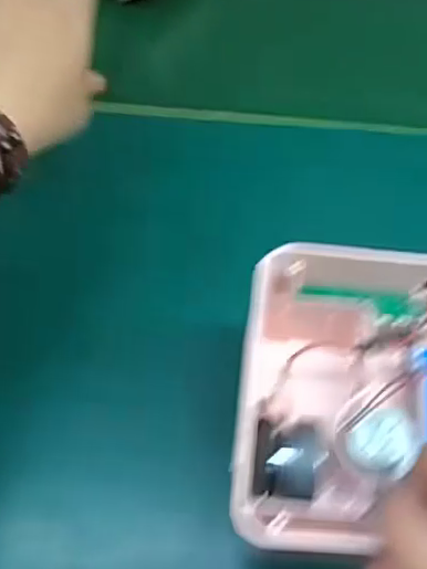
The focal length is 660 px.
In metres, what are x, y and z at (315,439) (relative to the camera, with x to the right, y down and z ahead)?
(0.040, 0.061, 0.248)

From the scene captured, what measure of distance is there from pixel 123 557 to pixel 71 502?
0.05 meters

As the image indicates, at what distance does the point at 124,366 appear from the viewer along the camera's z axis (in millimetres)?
452

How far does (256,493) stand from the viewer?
0.23 meters

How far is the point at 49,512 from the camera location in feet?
1.36

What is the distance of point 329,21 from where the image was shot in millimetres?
509

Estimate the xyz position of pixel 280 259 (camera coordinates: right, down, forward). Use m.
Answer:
(0.030, -0.010, 0.286)

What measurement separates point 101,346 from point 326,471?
0.24 metres

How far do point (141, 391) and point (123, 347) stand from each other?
0.109ft

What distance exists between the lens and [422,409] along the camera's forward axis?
10.28 inches

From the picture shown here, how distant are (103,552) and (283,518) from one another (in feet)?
0.79

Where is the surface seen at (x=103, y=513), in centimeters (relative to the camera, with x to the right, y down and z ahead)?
(-7.3, 15.4, 43.5)

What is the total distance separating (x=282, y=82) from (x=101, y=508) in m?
0.33

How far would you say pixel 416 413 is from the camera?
0.26m

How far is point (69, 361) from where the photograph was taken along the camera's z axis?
43.0cm

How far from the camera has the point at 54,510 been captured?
0.42 meters

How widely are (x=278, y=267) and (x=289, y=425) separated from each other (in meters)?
0.07

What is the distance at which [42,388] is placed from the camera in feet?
1.37
